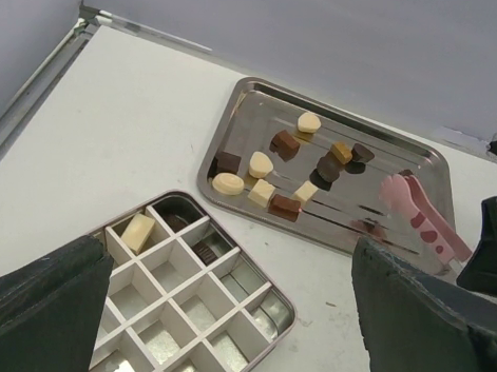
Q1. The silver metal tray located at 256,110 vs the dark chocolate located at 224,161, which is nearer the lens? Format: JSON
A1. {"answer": "dark chocolate"}

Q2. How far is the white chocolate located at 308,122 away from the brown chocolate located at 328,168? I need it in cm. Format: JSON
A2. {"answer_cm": 8}

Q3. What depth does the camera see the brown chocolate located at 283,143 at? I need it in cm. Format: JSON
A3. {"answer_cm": 63}

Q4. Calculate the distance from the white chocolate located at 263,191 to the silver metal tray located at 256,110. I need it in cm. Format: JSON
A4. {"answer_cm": 17}

